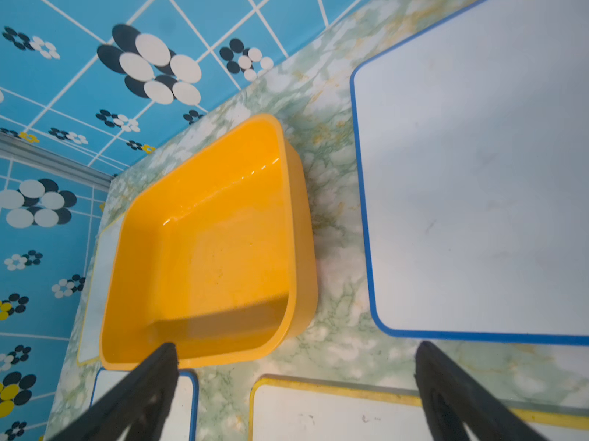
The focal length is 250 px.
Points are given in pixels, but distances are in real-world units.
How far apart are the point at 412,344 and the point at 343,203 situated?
0.454ft

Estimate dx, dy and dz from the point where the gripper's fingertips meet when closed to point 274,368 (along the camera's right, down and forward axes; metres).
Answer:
(-0.019, 0.097, 0.167)

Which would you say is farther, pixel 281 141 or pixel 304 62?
pixel 304 62

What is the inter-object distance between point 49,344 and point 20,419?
14.0cm

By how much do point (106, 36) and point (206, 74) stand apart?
0.157m

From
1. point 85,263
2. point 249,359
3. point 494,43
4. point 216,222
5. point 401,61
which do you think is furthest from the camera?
point 85,263

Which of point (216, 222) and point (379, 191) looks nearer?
point (379, 191)

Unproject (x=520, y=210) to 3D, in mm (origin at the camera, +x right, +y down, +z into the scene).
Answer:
(171, -7, 194)

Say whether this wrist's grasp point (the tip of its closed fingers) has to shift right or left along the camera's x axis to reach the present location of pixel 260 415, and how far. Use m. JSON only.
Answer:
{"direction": "left", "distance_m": 0.033}

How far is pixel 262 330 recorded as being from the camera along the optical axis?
0.282 m

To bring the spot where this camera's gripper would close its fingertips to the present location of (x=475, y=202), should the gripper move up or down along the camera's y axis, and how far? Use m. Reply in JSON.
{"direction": "up", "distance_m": 0.063}

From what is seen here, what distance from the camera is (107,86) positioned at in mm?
460

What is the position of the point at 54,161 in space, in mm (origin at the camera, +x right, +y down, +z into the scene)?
(-641, -147, 629)

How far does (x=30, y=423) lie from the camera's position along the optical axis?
1.791 ft

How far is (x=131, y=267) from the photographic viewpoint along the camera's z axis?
0.397m

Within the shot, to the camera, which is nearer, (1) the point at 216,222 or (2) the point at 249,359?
(2) the point at 249,359

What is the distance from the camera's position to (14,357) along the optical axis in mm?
541

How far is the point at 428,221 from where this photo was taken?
22.5 cm

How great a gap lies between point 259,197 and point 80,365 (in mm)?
527

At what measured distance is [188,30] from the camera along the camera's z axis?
1.258ft

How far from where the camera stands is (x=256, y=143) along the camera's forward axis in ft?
1.053

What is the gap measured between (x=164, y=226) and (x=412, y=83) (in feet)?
1.420

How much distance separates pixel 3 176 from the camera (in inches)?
22.41

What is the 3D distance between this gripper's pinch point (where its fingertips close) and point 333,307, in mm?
162

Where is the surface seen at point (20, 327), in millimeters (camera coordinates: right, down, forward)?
(-645, 234, 557)

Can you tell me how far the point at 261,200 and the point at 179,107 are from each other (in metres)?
0.332

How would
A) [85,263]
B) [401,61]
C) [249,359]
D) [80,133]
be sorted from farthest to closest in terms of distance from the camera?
[85,263] > [80,133] > [401,61] > [249,359]
